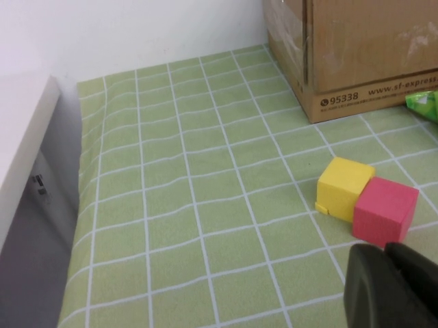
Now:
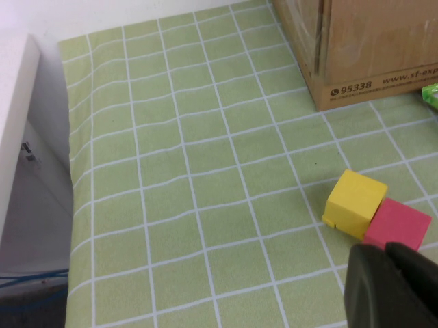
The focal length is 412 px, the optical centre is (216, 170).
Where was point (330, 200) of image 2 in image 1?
[320, 181]
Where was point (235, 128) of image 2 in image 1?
[233, 140]
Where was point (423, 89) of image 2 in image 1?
[407, 97]
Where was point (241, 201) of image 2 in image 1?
[238, 196]
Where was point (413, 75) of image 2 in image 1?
[397, 87]
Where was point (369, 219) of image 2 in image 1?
[358, 194]
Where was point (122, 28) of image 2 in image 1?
[135, 71]
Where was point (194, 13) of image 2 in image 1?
[199, 57]
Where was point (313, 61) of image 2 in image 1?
[302, 72]
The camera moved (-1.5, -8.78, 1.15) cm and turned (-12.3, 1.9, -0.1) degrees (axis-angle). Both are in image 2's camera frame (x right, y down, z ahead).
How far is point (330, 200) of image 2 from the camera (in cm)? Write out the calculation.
Same point in image 1: (320, 181)
Lens distortion: small
Corrected for the turn = (320, 181) rotated by (12.3, -1.9, 0.1) degrees = (307, 92)
Parallax in y = 92 - 200 = -108 px
Pixels from centre = 92 - 170 = -78 px
Depth = (focal length * move down - pixels from centre * move ahead) / parallax = (412 * (-8.78) - (-78) * 1.15) / (-108) = (-3617.36 - (-89.7)) / (-108) = -3527.66 / (-108) = 32.7 cm
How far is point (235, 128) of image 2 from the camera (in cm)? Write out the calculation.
Same point in image 1: (233, 140)
Lens distortion: small
Corrected for the turn = (233, 140) rotated by (12.3, -1.9, 0.1) degrees = (220, 48)
Parallax in y = 48 - 128 = -80 px
Pixels from centre = 48 - 170 = -122 px
Depth = (focal length * move down - pixels from centre * move ahead) / parallax = (412 * (-8.78) - (-122) * 1.15) / (-80) = (-3617.36 - (-140.3)) / (-80) = -3477.06 / (-80) = 43.5 cm
